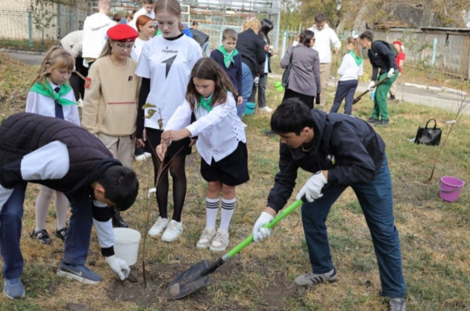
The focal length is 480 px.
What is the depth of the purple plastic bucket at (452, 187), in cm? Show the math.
Edge pixels: (451, 176), (451, 202)
True size ≈ 27.1 cm
Size in pixels = 202 - 176 = 26 px
Distance = focal length * true size / size in pixels = 480 * 27.1 / 26 = 500.3 cm
